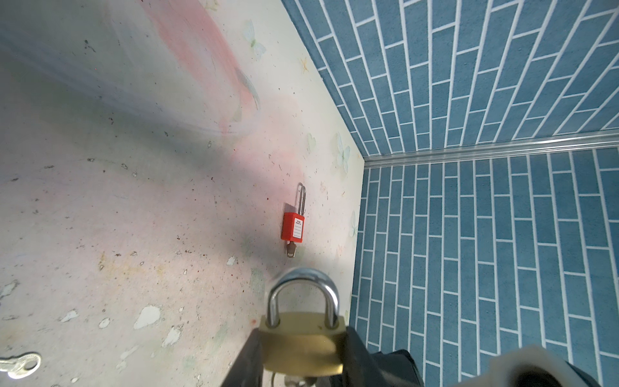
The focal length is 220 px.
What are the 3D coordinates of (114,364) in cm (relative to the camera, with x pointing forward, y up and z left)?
(18.0, -11.8, 15.6)

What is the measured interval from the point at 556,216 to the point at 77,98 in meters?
0.931

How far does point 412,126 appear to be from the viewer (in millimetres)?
644

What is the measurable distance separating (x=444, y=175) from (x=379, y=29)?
500 mm

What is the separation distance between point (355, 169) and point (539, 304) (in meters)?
0.569

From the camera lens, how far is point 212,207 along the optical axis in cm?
25.8

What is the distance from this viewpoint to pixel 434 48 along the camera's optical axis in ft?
1.395

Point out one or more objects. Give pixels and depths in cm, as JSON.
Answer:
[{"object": "brass padlock", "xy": [298, 352], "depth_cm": 8.4}]

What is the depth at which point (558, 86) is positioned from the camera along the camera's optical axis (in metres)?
0.456

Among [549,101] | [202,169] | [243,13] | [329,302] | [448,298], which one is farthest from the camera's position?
[448,298]

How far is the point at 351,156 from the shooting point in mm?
678

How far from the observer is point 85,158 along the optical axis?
163 millimetres

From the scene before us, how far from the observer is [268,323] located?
8.8cm

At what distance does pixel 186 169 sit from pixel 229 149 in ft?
0.206

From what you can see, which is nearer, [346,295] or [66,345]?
[66,345]

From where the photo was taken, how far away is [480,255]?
2.038ft

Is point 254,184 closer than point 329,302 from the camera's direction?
No

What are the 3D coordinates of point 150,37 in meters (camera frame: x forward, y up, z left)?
(0.199, 0.150, 0.138)
